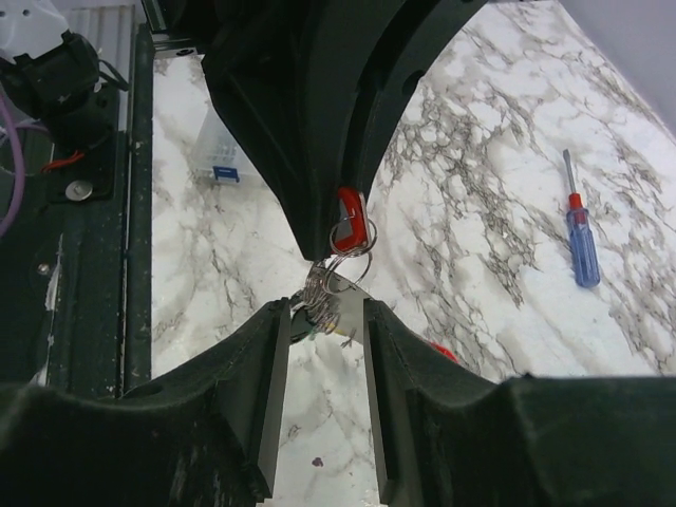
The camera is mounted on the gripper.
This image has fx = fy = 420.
Q1. L/R offset to the blue-and-red screwdriver @ (585, 263) from the tips, in mm? Roughly is fine. Tell me briefly.
A1. Probably 277 millimeters right.

Q2. How far forward of the tool tip is the blue-and-red screwdriver @ (585, 263), along the tool axis, in mm? Roughly is fine. Tell me briefly.
A2. 204 millimeters from the fingertips.

